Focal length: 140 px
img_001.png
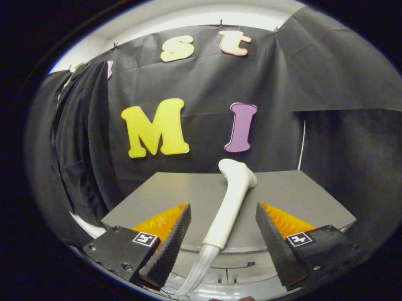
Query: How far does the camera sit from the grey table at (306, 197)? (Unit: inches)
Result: 9
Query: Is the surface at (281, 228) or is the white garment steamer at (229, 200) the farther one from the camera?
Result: white garment steamer at (229, 200)
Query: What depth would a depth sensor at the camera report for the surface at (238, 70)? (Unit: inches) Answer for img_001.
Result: 23
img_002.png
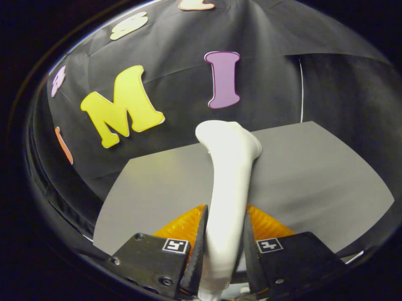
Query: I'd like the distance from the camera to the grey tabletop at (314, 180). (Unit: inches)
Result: 5
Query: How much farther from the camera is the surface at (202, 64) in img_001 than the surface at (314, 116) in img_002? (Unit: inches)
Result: 7
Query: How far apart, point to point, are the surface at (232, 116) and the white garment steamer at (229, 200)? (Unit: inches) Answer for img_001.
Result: 22
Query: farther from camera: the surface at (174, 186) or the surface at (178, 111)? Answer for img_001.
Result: surface at (178, 111)
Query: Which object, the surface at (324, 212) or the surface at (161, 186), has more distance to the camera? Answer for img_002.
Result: surface at (161, 186)
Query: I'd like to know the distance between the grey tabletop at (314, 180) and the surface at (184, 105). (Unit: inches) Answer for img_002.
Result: 21
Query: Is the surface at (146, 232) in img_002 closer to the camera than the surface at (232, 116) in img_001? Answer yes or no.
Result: Yes
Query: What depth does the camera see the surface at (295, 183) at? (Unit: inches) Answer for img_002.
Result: 6
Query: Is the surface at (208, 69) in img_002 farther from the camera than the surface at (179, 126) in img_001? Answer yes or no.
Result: No
